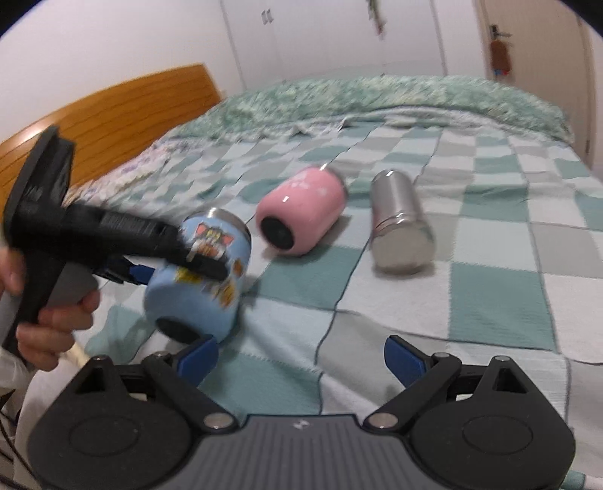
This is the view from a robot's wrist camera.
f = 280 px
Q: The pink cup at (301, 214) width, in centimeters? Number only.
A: 7.9
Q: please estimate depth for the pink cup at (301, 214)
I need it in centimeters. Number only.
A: 29.2
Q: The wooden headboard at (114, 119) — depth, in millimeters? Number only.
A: 1192
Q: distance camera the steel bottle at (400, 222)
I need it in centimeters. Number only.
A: 24.1
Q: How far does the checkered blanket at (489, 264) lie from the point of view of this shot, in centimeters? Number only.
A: 23.6
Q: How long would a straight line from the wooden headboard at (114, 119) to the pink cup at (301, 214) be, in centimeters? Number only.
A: 165.5
